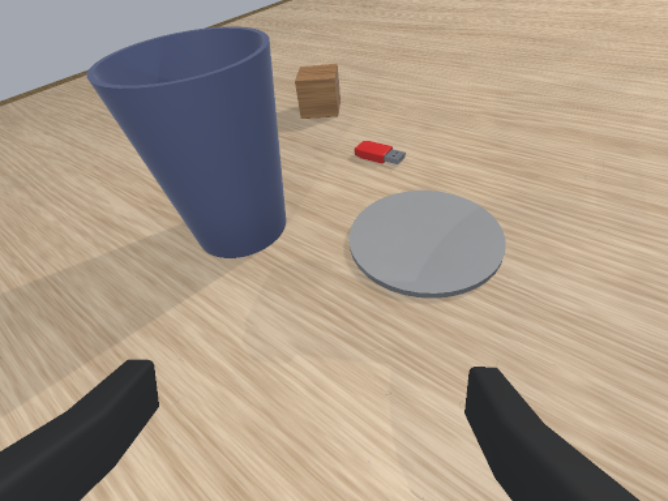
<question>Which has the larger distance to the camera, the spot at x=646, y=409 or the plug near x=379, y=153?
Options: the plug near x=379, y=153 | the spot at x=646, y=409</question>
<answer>the plug near x=379, y=153</answer>
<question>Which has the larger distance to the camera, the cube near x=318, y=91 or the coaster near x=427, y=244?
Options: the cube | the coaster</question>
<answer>the cube</answer>
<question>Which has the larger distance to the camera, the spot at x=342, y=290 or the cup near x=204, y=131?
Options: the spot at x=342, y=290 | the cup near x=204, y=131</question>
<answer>the spot at x=342, y=290</answer>
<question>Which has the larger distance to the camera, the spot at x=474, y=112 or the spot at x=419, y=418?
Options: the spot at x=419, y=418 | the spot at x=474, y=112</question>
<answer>the spot at x=474, y=112</answer>
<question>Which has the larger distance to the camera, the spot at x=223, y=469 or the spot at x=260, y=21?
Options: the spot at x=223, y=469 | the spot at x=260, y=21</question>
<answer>the spot at x=260, y=21</answer>
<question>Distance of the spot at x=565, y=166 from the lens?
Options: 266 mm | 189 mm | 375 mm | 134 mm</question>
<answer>266 mm</answer>
